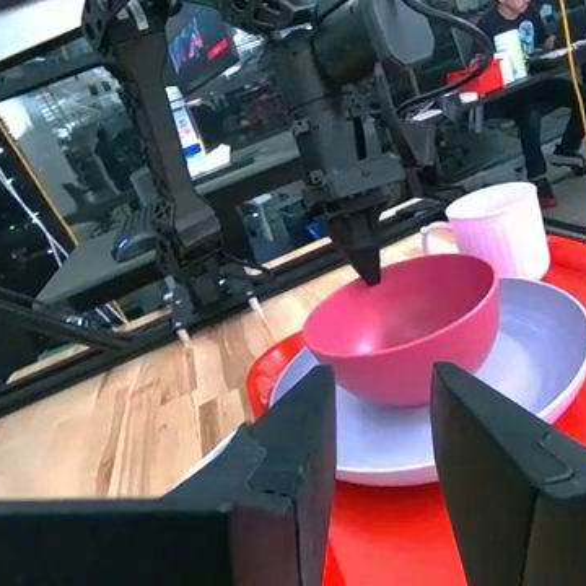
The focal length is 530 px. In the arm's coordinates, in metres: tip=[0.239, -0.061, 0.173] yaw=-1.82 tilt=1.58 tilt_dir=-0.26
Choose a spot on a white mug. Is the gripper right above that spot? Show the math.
White mug: at (500, 228)
Where the gripper would land: below the image
Offset right in the image ≈ 0.120 m
Offset up in the image ≈ 0.383 m
Image right, in the arm's axes = (cos(yaw), sin(yaw)) = (cos(-1.82), sin(-1.82)) = (-0.247, -0.969)
Image up, in the arm's axes = (-sin(yaw), cos(yaw)) = (0.969, -0.247)
Move = offset right × image right + offset up × image up = 0.120 × (-0.247, -0.969) + 0.383 × (0.969, -0.247) = (0.341, -0.211) m
New position = tip + move = (0.239, -0.061) + (0.341, -0.211) = (0.580, -0.272) m
Distance to move = √(0.341² + (-0.211)²) = 0.401 m
Lined up (within 0.02 m)? 0.401 ≥ 0.02, so no
